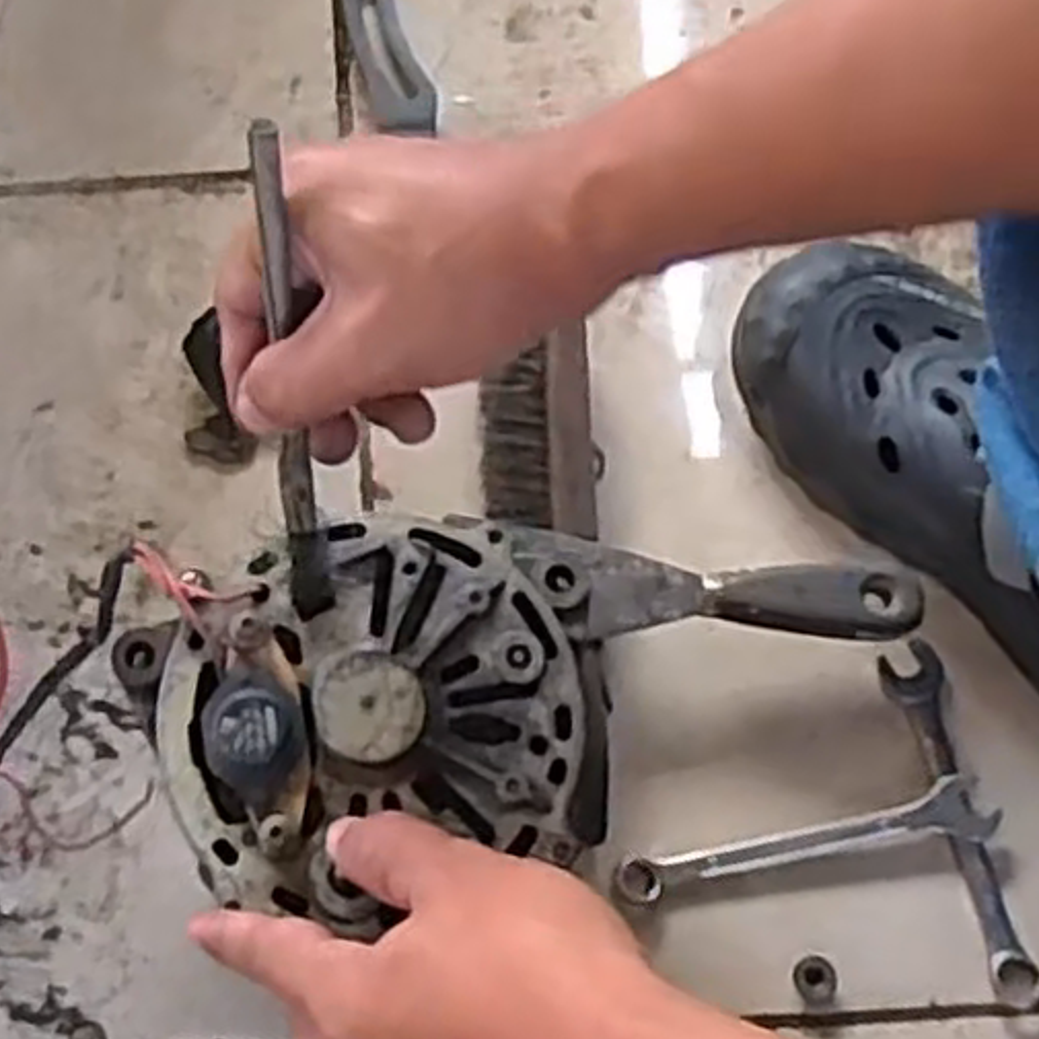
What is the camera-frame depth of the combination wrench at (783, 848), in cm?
55.8
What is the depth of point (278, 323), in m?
0.394
